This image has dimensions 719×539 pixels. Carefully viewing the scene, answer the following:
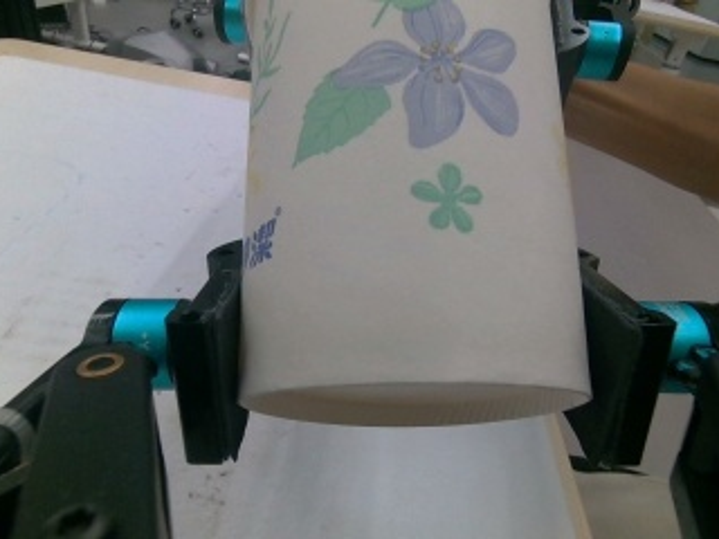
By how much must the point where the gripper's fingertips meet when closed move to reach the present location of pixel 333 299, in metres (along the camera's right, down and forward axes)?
(-0.011, -0.004, -0.055)

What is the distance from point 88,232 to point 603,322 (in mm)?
300

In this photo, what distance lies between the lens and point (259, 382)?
0.066 meters

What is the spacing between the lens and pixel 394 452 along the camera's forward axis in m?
0.213

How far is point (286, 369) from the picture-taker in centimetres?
6.2

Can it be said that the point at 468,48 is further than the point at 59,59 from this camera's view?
No

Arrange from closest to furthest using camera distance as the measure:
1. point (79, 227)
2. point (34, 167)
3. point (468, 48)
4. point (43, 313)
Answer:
point (468, 48)
point (43, 313)
point (79, 227)
point (34, 167)

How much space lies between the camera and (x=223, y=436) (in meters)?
0.073

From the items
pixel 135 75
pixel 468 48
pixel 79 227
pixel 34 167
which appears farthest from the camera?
pixel 135 75

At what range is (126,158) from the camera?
0.374m

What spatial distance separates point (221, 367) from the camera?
0.069 meters

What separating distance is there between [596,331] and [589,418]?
1.3 centimetres

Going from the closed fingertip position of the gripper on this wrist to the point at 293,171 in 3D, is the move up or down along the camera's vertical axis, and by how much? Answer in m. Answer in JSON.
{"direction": "up", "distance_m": 0.020}

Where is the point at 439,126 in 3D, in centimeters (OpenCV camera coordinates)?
(1.0, -1.7, 5.9)

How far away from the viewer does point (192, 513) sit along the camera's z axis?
0.177 meters

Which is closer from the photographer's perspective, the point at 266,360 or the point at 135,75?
the point at 266,360

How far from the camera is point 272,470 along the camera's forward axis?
0.642 ft

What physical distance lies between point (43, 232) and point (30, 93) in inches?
9.19

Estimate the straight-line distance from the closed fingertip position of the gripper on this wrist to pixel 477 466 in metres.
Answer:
0.135

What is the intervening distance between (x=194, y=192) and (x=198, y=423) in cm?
30.7

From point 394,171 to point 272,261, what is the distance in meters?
0.020

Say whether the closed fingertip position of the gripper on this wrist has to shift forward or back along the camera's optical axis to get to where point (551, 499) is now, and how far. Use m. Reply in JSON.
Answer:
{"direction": "forward", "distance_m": 0.094}

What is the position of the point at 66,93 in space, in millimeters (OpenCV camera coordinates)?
(-273, -164, 447)

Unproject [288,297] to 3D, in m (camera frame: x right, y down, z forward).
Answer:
(-0.009, 0.004, 0.062)

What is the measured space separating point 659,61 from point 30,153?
142.04 inches

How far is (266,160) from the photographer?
0.067 metres

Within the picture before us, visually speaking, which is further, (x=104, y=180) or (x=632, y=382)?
(x=104, y=180)
